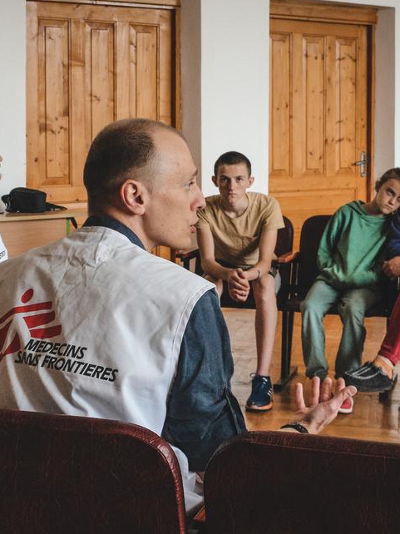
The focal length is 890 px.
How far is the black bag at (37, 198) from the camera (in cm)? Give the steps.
Edge pixels: (5, 207), (65, 207)
Real size ~ 37.4 cm
Size in pixels = 65 - 5 = 60 px
Distance = focal length * real size / size in pixels = 890 * 37.4 / 60 = 554.8 cm
